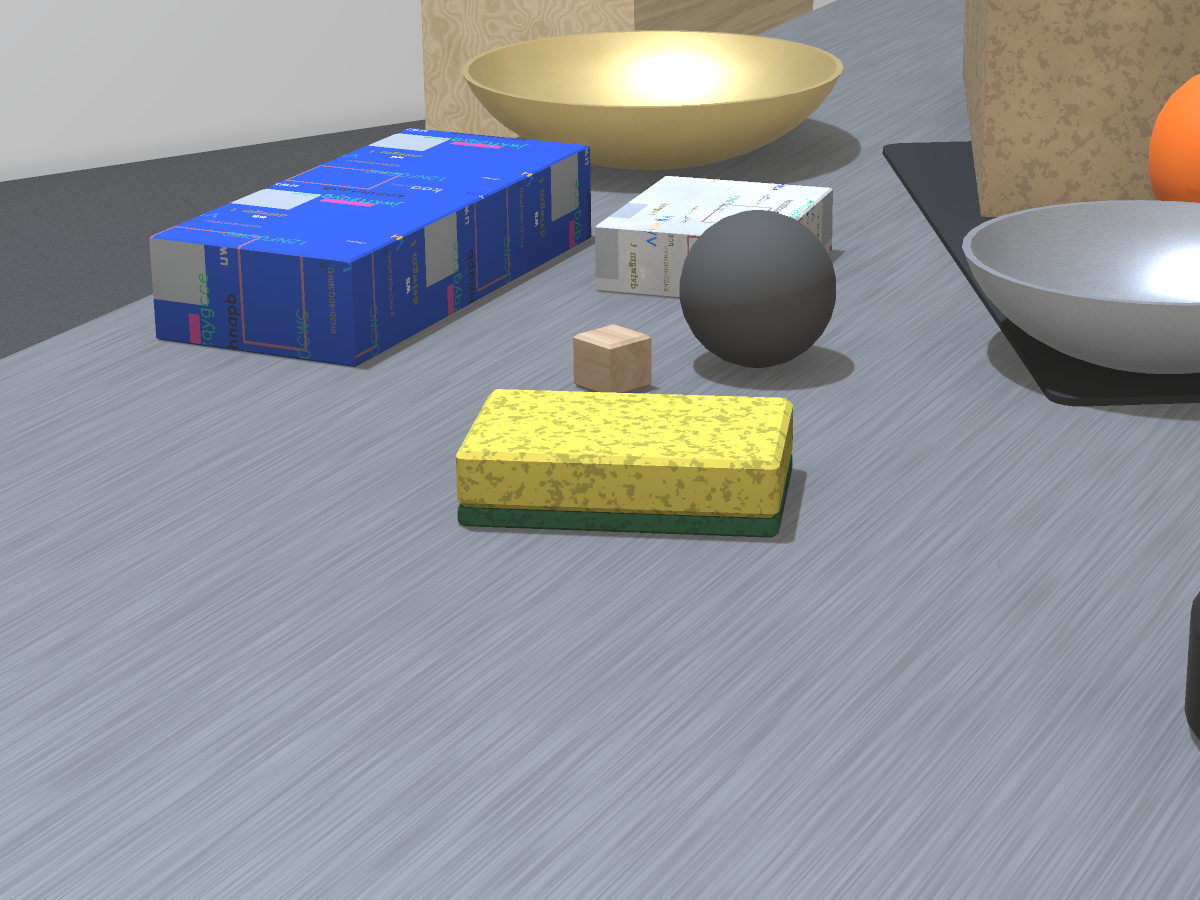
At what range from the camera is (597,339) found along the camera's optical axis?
3.155 ft

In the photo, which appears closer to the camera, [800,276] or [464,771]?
[464,771]

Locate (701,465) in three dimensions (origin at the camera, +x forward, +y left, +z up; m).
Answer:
(0.827, -0.031, -0.005)

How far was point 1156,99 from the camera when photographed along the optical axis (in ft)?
3.792

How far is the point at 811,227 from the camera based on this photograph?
1106mm

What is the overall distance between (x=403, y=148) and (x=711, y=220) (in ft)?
0.485

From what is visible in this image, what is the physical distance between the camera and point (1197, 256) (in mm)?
1043

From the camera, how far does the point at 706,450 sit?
0.836 m

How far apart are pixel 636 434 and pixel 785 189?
1.000 feet

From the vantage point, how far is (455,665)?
0.746 m

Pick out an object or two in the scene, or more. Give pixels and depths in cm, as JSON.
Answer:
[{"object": "ball", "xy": [757, 288], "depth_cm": 95.9}, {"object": "box", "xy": [370, 245], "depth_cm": 100.4}]

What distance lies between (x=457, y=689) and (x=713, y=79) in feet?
2.287

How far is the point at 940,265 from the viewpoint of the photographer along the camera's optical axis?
44.03 inches

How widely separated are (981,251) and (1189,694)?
345 mm

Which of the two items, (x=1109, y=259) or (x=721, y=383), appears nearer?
(x=721, y=383)

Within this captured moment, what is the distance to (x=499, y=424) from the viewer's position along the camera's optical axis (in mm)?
861

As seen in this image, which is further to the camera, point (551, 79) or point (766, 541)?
point (551, 79)

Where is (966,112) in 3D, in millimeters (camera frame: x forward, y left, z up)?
(1387, -186, 171)
